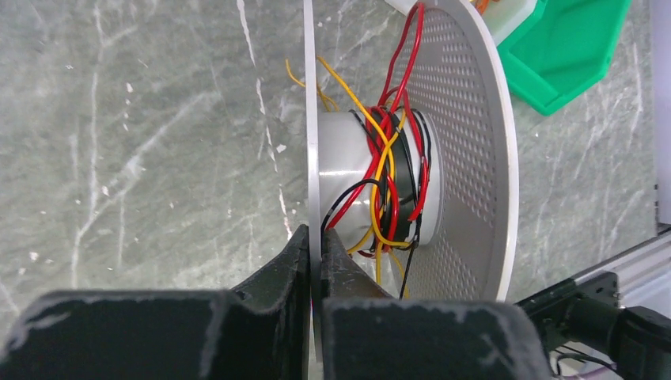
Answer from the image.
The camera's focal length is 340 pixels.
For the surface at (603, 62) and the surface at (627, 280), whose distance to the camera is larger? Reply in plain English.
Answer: The surface at (627, 280) is further away.
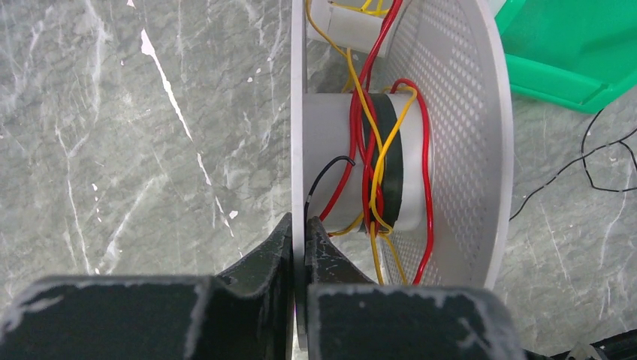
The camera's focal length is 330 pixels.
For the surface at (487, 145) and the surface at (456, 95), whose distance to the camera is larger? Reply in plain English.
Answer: The surface at (456, 95) is further away.
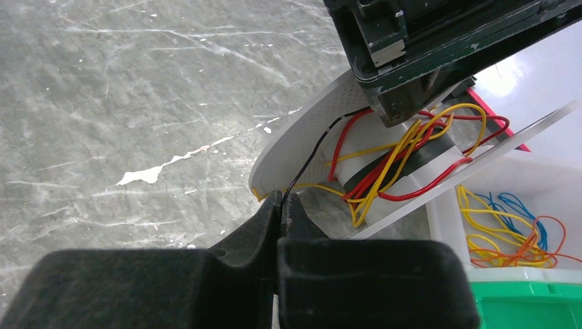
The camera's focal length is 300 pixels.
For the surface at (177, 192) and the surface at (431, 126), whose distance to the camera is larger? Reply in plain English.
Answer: The surface at (177, 192) is further away.
